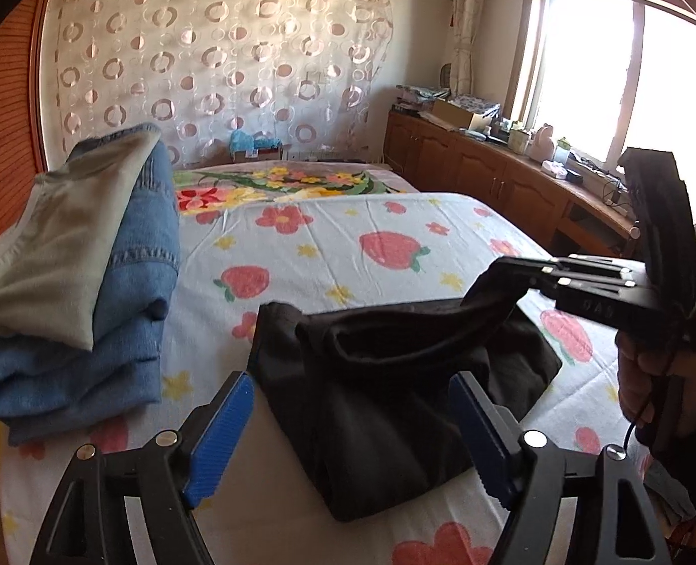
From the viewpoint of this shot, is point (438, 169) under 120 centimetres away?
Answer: no
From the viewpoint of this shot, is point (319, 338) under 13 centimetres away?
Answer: no
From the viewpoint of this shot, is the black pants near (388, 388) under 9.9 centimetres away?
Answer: no
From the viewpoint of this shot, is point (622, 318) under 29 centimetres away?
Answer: yes
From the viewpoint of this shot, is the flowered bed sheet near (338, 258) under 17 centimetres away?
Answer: no
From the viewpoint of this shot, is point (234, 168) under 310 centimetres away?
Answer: yes
